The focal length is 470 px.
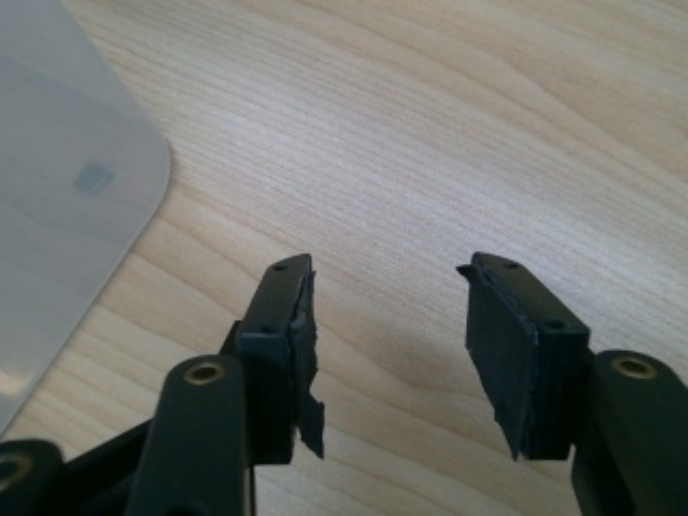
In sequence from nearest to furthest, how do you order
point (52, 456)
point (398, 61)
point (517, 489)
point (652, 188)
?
1. point (52, 456)
2. point (517, 489)
3. point (652, 188)
4. point (398, 61)

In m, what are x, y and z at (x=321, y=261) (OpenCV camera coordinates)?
(-0.007, 0.001, 0.145)

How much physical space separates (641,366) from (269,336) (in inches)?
2.17

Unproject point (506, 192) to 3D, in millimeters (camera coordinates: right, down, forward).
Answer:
(51, -21, 146)

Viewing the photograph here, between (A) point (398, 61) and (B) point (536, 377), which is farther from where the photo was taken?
(A) point (398, 61)

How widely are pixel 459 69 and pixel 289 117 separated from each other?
0.201ft

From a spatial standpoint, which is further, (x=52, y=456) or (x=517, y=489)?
(x=517, y=489)

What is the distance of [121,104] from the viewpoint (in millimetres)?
170

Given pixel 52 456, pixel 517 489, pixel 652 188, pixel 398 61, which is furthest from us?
pixel 398 61

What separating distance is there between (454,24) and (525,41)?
1.02 inches

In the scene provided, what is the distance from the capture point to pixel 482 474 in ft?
0.403

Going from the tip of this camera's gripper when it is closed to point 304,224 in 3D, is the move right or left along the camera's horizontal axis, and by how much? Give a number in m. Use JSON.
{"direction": "left", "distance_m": 0.024}

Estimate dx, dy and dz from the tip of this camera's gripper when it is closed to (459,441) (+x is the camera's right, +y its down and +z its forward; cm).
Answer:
(2.0, 4.3, 1.4)

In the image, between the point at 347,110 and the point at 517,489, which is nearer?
the point at 517,489

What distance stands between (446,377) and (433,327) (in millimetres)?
14

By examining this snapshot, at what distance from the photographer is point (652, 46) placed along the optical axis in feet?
0.515

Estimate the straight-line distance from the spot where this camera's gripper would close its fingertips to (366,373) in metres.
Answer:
0.034

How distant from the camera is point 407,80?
0.532ft

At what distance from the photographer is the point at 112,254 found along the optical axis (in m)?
0.152

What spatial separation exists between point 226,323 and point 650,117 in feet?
0.493

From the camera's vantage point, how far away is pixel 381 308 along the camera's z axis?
5.47 inches

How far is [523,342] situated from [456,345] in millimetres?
62

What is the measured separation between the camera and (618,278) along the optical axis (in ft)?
0.441

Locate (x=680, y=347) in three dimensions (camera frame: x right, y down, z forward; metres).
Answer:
(0.094, 0.025, 0.127)

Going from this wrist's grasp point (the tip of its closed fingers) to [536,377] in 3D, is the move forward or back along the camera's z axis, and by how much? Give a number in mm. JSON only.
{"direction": "back", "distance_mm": 42}

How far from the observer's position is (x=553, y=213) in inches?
5.60

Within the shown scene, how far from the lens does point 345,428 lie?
0.130 m
